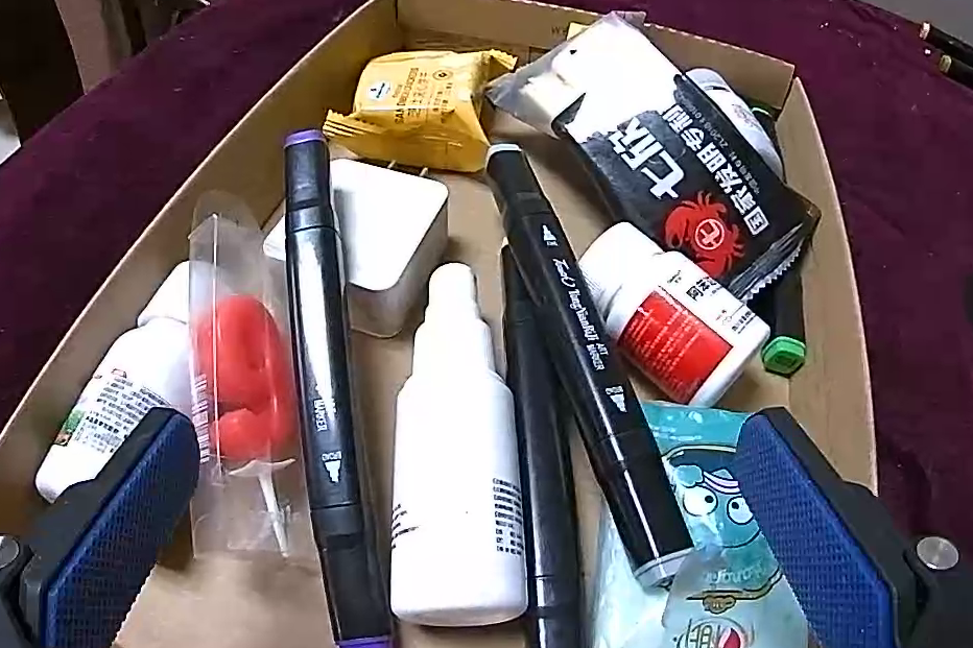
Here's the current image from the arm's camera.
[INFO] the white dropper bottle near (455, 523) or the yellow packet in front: The white dropper bottle.
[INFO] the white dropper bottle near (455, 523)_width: 2.8 cm.
